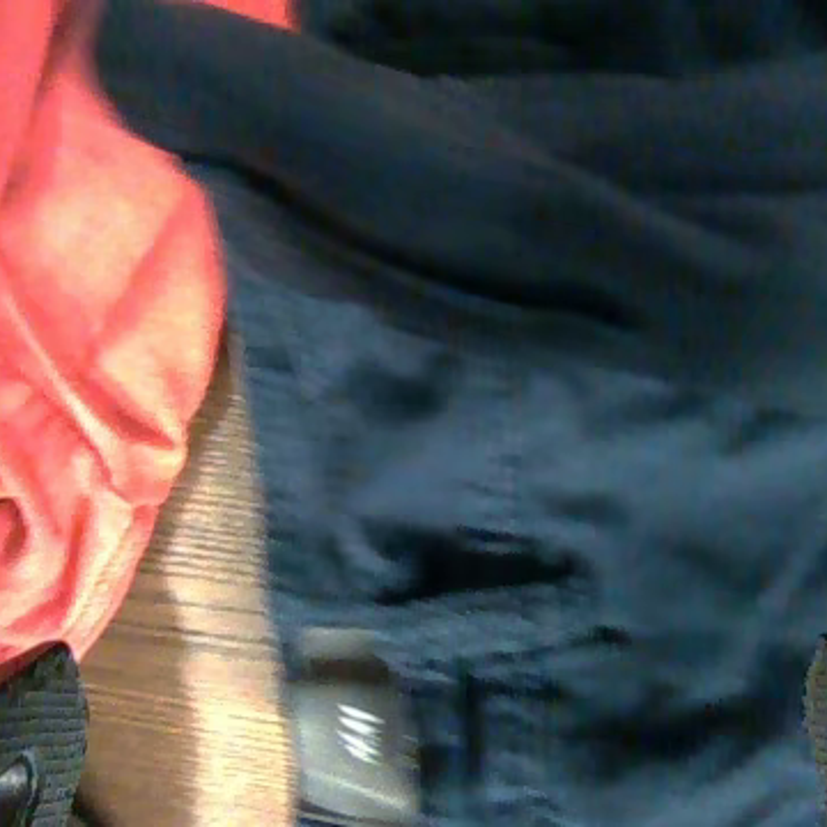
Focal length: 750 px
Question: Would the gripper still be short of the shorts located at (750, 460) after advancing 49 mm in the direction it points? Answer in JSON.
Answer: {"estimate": true}

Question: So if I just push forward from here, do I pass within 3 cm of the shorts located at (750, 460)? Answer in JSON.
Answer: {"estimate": false}

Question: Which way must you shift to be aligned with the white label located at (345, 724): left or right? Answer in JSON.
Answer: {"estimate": "left"}

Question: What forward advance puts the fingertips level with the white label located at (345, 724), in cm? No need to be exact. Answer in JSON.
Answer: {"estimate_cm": 6}

